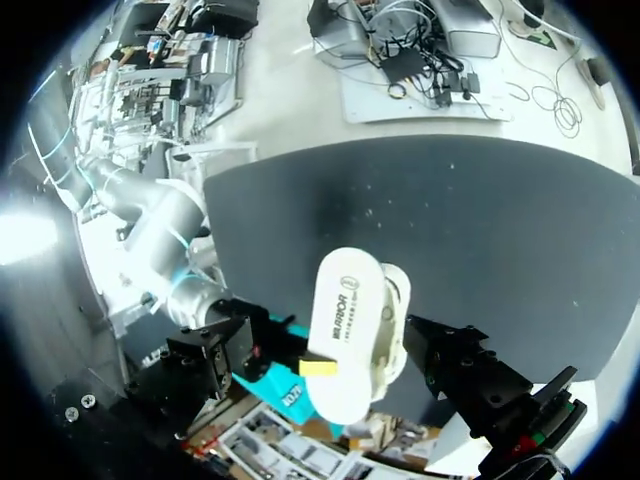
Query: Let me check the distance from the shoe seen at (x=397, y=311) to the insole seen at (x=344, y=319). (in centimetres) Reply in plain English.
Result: Straight line: 12.5 cm.
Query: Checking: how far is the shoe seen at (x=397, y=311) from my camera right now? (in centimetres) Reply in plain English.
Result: Close to 28.1 cm.
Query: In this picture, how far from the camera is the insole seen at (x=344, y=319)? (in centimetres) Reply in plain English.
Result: Its depth is about 19.2 cm.
